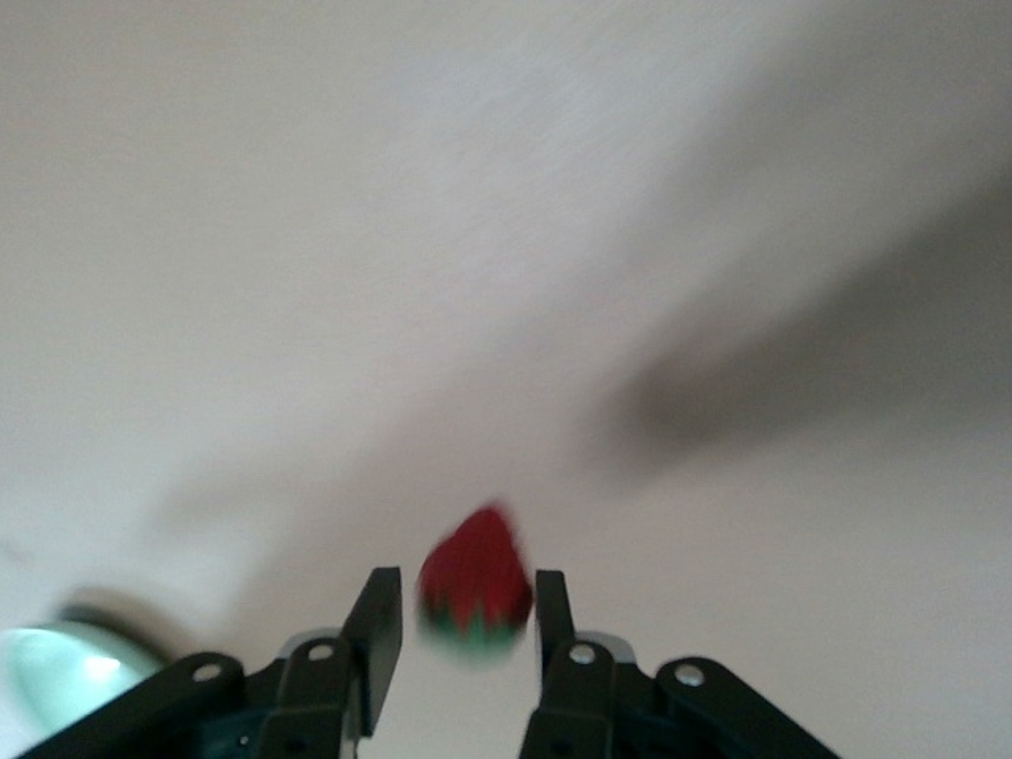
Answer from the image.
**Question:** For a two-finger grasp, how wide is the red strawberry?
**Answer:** Maybe 1.1 inches.

